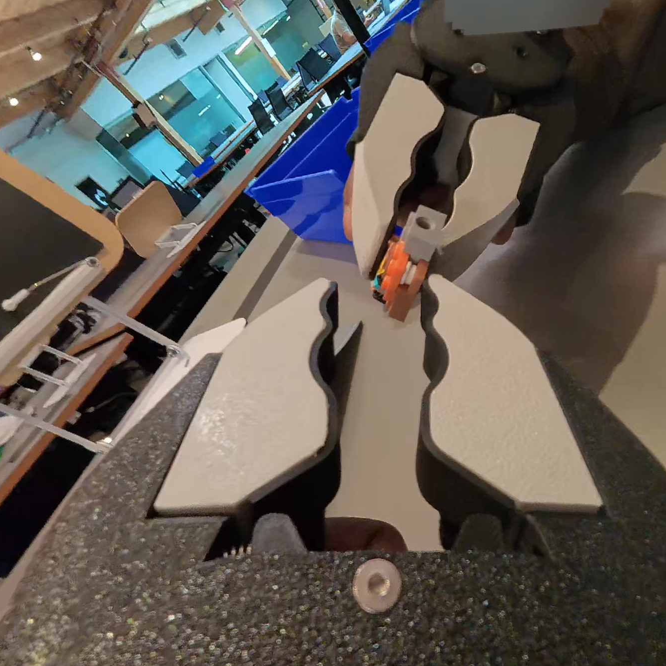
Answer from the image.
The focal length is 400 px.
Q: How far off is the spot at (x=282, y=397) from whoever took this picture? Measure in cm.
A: 8.4 cm
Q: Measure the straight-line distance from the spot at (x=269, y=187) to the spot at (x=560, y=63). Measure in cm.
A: 36.5 cm
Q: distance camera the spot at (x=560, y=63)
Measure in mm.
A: 163 mm
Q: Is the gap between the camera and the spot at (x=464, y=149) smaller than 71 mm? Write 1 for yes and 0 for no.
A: 0
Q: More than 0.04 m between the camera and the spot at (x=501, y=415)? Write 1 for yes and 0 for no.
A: 1
